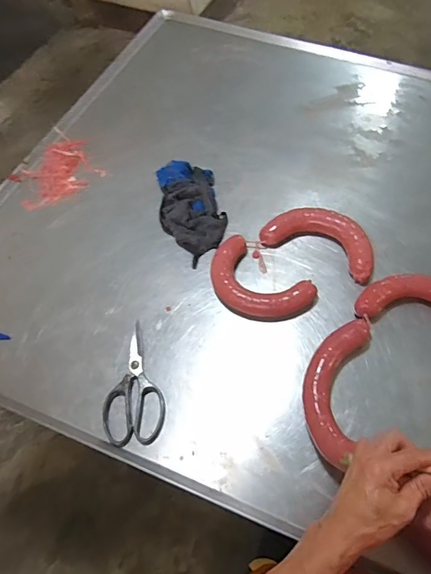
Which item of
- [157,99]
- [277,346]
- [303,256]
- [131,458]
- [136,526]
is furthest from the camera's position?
[136,526]

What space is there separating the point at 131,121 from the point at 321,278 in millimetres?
573

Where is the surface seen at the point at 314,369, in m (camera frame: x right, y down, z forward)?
(0.159, 0.131, 0.651)

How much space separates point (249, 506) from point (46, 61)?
7.762 feet

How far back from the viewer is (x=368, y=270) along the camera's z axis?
0.726m

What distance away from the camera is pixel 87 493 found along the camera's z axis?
1.350m

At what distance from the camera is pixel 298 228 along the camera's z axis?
2.621ft

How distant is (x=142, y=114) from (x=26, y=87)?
155.8cm

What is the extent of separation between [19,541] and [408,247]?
137.8 cm

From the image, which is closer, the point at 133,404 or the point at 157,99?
the point at 133,404

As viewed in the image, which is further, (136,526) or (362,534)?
(136,526)

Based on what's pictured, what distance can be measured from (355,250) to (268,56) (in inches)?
25.68

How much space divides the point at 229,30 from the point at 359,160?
543 mm

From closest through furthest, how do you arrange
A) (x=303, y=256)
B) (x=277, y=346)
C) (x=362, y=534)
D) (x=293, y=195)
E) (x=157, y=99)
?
(x=362, y=534)
(x=277, y=346)
(x=303, y=256)
(x=293, y=195)
(x=157, y=99)

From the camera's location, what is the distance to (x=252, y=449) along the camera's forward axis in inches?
24.83

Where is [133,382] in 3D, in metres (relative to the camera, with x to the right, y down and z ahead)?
(-0.127, 0.154, 0.696)

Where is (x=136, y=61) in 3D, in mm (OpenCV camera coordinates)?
(-180, -535, 1074)

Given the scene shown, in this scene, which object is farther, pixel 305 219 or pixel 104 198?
pixel 104 198

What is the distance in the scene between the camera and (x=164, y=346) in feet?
2.408

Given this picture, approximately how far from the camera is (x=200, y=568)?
1.181 metres

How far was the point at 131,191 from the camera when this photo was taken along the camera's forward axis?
3.000ft

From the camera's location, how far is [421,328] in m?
0.676

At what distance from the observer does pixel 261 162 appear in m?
0.924
